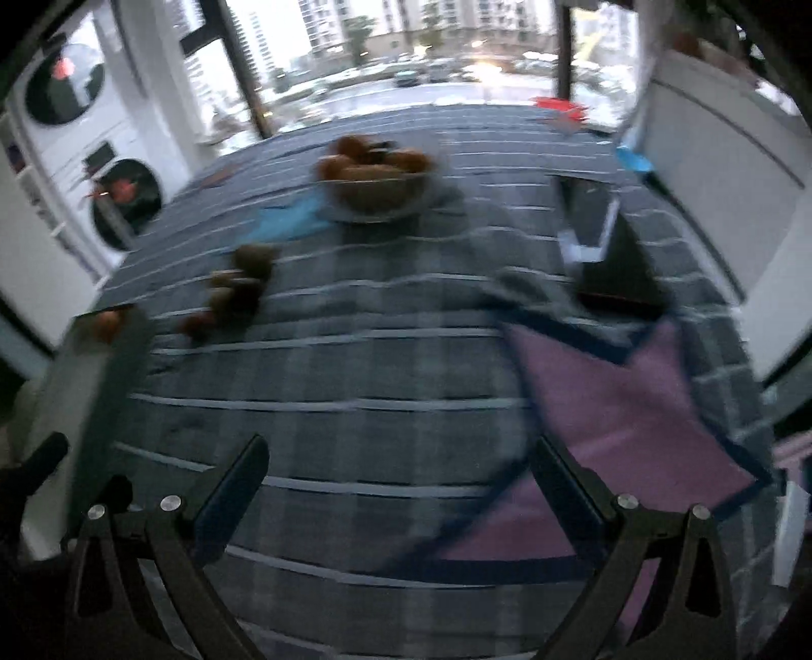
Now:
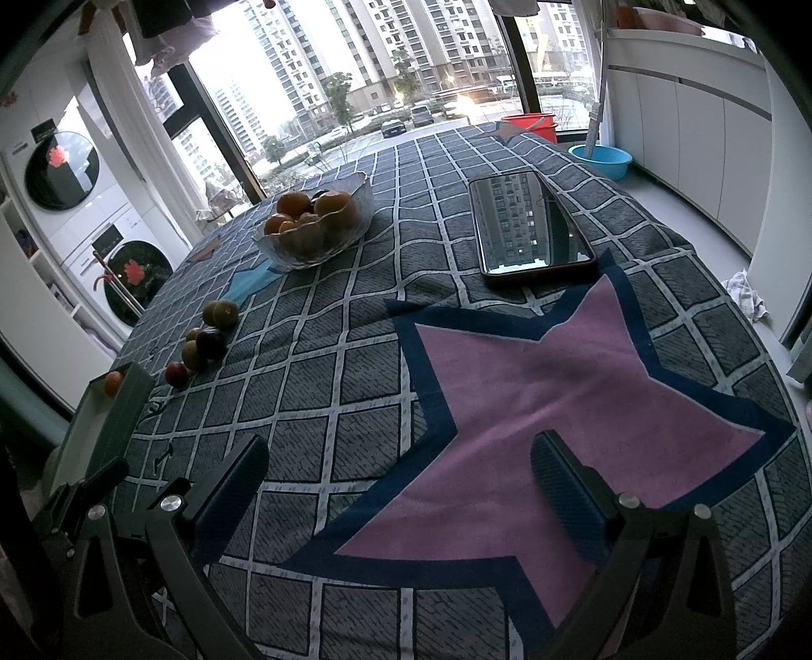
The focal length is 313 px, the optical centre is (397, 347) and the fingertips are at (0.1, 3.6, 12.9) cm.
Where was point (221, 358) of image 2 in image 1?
[253, 313]
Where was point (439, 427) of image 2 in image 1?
[539, 438]
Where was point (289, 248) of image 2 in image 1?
[349, 198]
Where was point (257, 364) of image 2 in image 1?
[309, 330]
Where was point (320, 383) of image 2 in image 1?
[409, 370]
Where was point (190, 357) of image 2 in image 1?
[220, 307]
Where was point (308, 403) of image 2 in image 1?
[395, 392]
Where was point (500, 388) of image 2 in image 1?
[588, 406]
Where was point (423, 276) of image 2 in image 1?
[516, 272]
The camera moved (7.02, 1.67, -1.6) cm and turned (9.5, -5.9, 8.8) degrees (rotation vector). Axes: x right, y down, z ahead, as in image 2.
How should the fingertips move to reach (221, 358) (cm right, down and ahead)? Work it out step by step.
In image 1: (253, 313)
Lens distortion: too large to triangulate
Depth by eye: about 23.7 cm
Right of the camera: about -15.1 cm
Down from the camera: about 0.9 cm
From the fingertips = (right, down, depth) - fingertips = (-15.1, 0.9, 23.7) - (0.1, 3.6, 12.9) = (-15.2, -2.7, 10.8) cm
Between the fingers? no
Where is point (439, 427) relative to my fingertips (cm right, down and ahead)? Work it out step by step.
In image 1: (539, 438)
Lens distortion: too large to triangulate
Depth by eye: about 13.4 cm
Right of the camera = (x - centre x) * depth / focal length = (439 - 397) * 13.4 / 313 = 1.8 cm
Down from the camera = (y - centre y) * depth / focal length = (427 - 347) * 13.4 / 313 = 3.4 cm
From the fingertips = (right, down, depth) - fingertips = (1.8, 3.4, 13.4) - (0.1, 3.6, 12.9) = (1.7, -0.2, 0.5) cm
Between the fingers? yes
